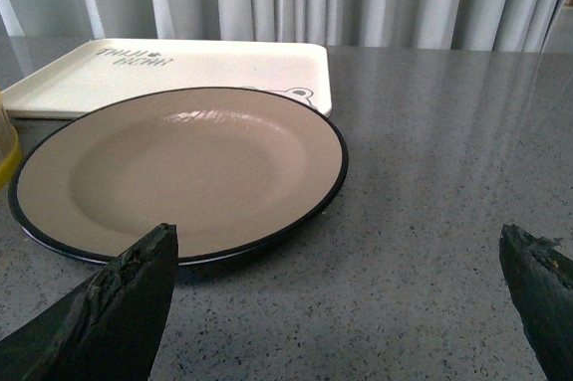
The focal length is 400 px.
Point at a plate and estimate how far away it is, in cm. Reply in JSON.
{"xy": [232, 164], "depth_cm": 32.9}
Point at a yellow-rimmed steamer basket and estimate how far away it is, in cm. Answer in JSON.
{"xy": [0, 149], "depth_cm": 32.6}
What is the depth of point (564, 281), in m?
0.077
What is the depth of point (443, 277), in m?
0.251
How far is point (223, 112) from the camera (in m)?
0.366
